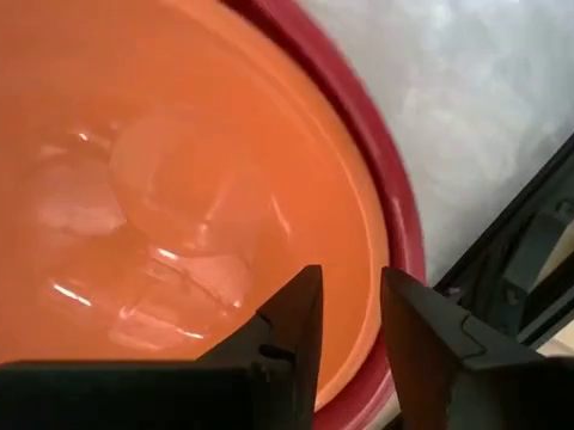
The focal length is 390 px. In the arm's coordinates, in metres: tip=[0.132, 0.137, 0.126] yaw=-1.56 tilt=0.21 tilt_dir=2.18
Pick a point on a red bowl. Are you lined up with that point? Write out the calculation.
Red bowl: at (404, 215)
Going straight down, the gripper lands at: (363, 164)
Error right in the image ≈ 0.017 m
Error up in the image ≈ 0.005 m, after correcting for the viewing angle (in raw pixels, the point is below the landing spot)
Image right, in the arm's axes = (cos(yaw), sin(yaw)) = (cos(-1.56), sin(-1.56)) = (0.011, -1.000)
Image up, in the arm's axes = (-sin(yaw), cos(yaw)) = (1.000, 0.011)
Move = error right · image right + error up · image up = 0.017 · (0.011, -1.000) + 0.005 · (1.000, 0.011) = (0.005, -0.017) m
New position = tip + move = (0.132, 0.137) + (0.005, -0.017) = (0.137, 0.120) m
Distance to move = √(0.005² + (-0.017)²) = 0.018 m
Lined up (within 0.02 m)? 0.018 < 0.02, so yes
